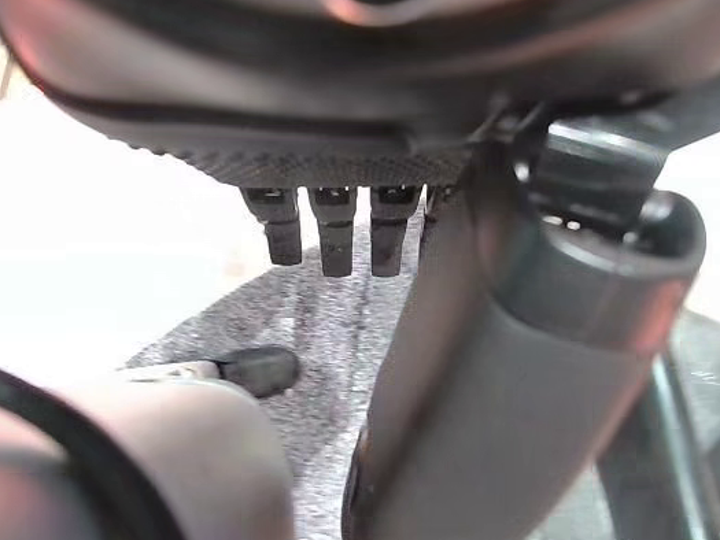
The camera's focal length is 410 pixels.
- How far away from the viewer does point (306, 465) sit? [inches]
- 22.2 inches
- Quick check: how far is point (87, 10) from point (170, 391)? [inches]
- 3.2 inches
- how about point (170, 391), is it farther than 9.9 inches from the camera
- No
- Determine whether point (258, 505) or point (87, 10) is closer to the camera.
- Point (87, 10)
